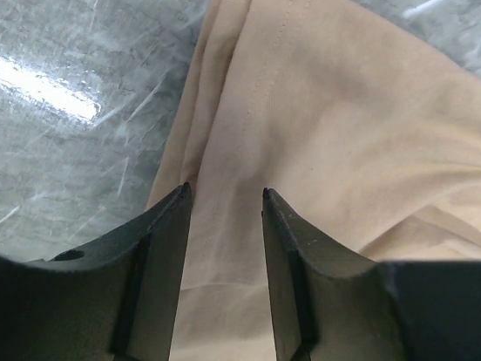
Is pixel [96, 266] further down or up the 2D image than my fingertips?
down
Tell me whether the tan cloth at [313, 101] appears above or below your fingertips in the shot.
above
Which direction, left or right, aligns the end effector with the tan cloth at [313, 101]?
right
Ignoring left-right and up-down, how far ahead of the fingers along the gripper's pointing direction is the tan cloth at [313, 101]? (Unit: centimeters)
3.7cm
